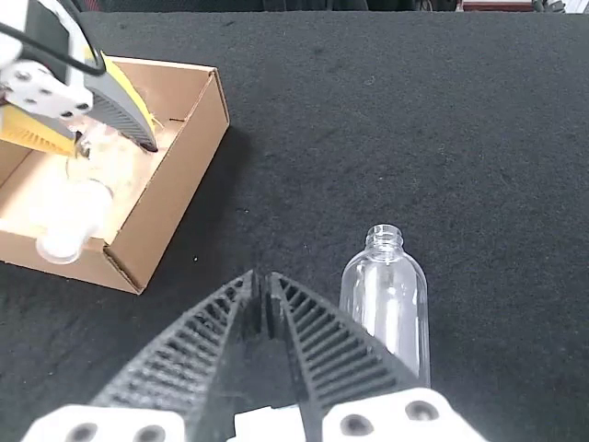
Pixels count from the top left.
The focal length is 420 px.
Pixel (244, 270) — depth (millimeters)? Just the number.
253
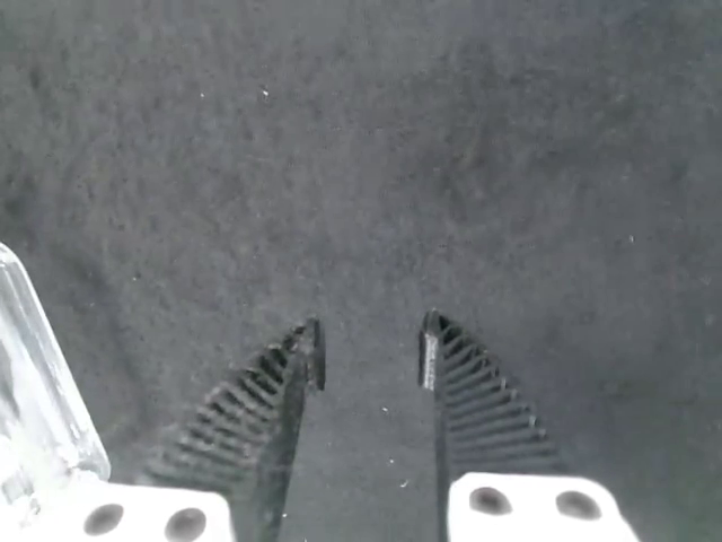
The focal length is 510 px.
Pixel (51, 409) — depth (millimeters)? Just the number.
177
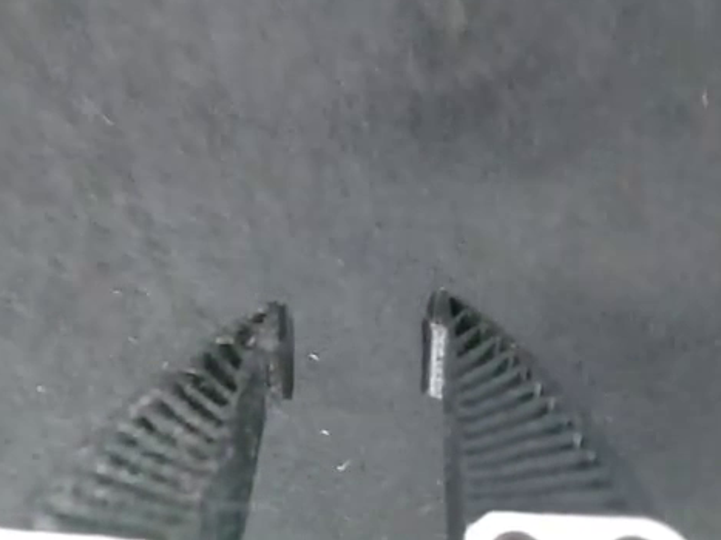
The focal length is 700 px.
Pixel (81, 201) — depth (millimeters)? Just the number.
153
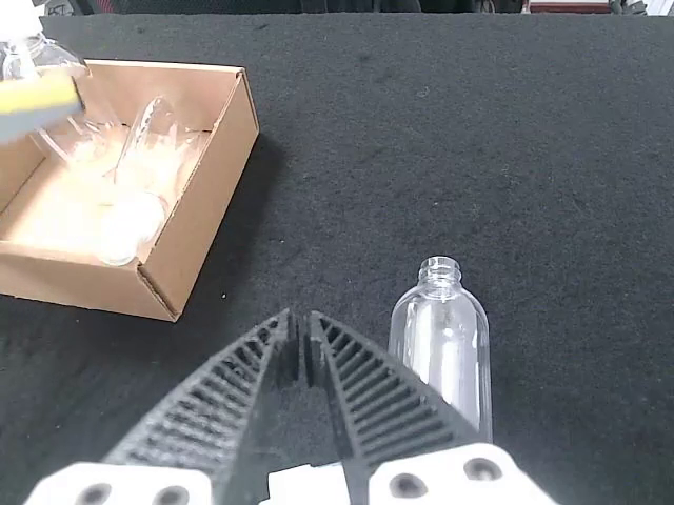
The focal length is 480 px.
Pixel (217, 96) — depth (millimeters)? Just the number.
294
